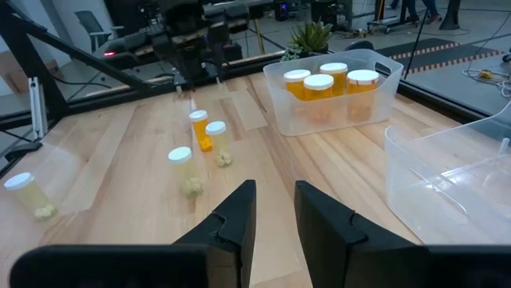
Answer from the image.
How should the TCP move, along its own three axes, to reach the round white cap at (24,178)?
Left by 28.2 cm, then down by 8.8 cm, then forward by 17.0 cm.
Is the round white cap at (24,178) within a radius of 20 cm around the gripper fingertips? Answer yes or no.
No.
